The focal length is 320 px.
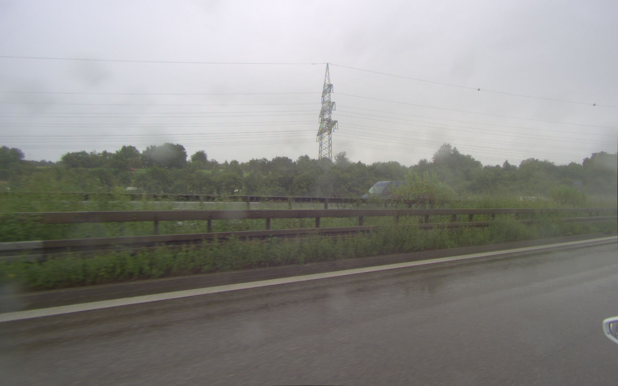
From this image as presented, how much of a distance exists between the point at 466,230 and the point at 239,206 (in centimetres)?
691

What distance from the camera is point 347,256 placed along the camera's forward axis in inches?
291

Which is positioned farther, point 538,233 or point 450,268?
point 538,233

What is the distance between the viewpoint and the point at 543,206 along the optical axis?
526 inches

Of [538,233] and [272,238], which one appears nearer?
[272,238]

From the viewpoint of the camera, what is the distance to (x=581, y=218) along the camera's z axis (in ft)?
47.3

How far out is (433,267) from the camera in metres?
8.91

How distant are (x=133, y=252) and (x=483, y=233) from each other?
32.2 feet

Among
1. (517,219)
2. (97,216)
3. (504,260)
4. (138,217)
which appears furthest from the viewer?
(517,219)

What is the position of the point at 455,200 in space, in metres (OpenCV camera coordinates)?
(5.86, 0.22, 12.91)

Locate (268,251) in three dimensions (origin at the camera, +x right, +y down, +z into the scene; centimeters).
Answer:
(-88, 109, 648)

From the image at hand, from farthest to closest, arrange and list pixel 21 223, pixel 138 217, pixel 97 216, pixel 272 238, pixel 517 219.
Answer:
pixel 517 219 → pixel 272 238 → pixel 138 217 → pixel 97 216 → pixel 21 223

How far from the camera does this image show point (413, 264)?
856cm

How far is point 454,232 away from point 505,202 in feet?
18.4

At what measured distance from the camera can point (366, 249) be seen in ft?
25.4

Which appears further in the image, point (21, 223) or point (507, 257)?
point (507, 257)

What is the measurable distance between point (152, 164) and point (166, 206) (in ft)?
263

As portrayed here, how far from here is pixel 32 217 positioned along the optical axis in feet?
15.9

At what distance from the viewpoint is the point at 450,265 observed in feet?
31.2

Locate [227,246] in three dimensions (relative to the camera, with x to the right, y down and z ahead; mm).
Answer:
(-1619, 942, 6095)

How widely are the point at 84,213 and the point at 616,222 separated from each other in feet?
74.9

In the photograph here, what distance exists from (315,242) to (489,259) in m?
6.96

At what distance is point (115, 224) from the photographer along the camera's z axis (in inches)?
244
